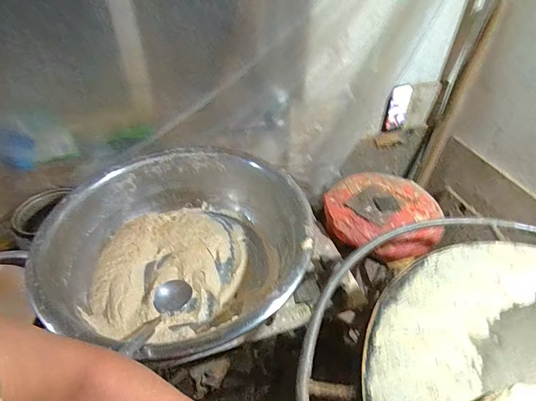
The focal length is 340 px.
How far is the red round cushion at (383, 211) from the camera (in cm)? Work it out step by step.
Endpoints: (324, 215), (444, 215)
Physical span ~ 34.7 cm
Apparent span = 444 - 324 = 120 px
Depth = focal length * physical span / apparent span = 340 * 34.7 / 120 = 98.3 cm
